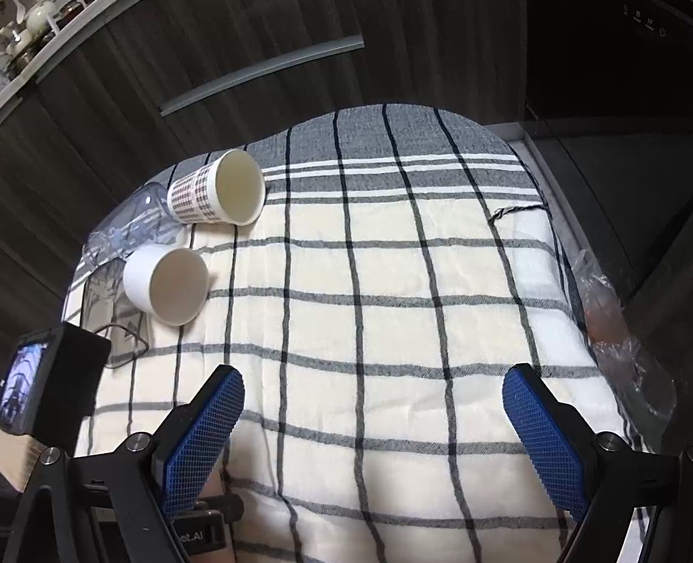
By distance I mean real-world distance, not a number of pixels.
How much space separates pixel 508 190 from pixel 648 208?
1.143 feet

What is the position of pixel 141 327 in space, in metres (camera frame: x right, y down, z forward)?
(-0.214, 0.049, 0.321)

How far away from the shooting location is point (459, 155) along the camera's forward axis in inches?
12.64

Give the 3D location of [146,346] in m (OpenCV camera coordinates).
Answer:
(-0.198, 0.064, 0.304)

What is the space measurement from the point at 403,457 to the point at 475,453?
45 millimetres

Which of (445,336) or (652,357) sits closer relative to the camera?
(445,336)

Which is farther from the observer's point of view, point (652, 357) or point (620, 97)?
point (652, 357)

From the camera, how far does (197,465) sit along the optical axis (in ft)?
0.260

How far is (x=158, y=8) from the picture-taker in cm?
56.9

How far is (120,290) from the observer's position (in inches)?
13.54

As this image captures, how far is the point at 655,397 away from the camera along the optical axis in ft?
1.222

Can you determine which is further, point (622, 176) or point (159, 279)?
point (622, 176)

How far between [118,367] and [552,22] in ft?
3.023

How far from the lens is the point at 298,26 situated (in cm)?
67.1

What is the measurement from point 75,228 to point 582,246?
1461 mm

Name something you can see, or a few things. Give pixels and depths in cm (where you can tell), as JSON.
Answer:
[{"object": "plaid-patterned cup", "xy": [215, 196], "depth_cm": 30.0}, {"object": "oven", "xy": [637, 21]}, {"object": "crumpled plastic bag", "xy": [620, 353], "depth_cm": 45.0}, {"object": "cloth", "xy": [397, 336], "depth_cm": 24.6}]

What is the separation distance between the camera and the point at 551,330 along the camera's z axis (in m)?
0.213

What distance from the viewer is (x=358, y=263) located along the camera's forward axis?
288 millimetres
